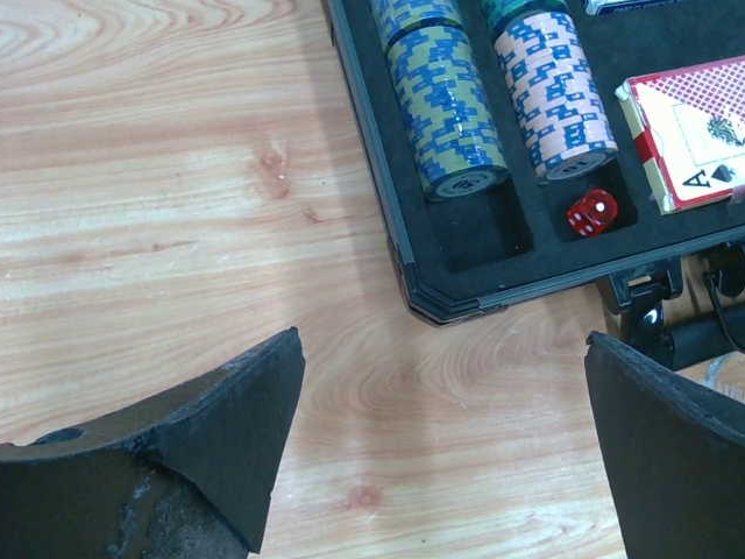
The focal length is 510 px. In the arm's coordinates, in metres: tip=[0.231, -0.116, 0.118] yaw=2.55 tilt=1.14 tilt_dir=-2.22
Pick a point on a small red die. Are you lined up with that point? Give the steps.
Small red die: at (593, 214)
Spot straight below the gripper: (417, 370)
Offset right in the picture: about 0.075 m
Offset up in the picture: about 0.069 m
Picture right, in the arm's axes = (cos(yaw), sin(yaw)) = (cos(2.55), sin(2.55)) = (-0.830, 0.558)
Picture up, in the arm's axes = (-sin(yaw), cos(yaw)) = (-0.558, -0.830)
Move = offset right * picture right + offset up * picture up = 0.075 * (-0.830, 0.558) + 0.069 * (-0.558, -0.830) = (-0.101, -0.015) m
Goal = tip + move = (0.231, -0.116) + (-0.101, -0.015) = (0.130, -0.131) m
Length of the move = sqrt((-0.101)^2 + (-0.015)^2) = 0.102 m
Lined up (within 0.02 m)? 0.102 >= 0.02, so no
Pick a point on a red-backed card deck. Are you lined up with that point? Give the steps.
Red-backed card deck: at (718, 117)
Spot straight below the gripper: (417, 370)
Offset right in the picture: about 0.134 m
Offset up in the picture: about 0.116 m
Picture right, in the arm's axes = (cos(yaw), sin(yaw)) = (cos(2.55), sin(2.55)) = (-0.830, 0.558)
Picture up, in the arm's axes = (-sin(yaw), cos(yaw)) = (-0.558, -0.830)
Move = offset right * picture right + offset up * picture up = 0.134 * (-0.830, 0.558) + 0.116 * (-0.558, -0.830) = (-0.176, -0.022) m
Goal = tip + move = (0.231, -0.116) + (-0.176, -0.022) = (0.055, -0.138) m
Length of the move = sqrt((-0.176)^2 + (-0.022)^2) = 0.177 m
Lined up (within 0.02 m)? 0.177 >= 0.02, so no
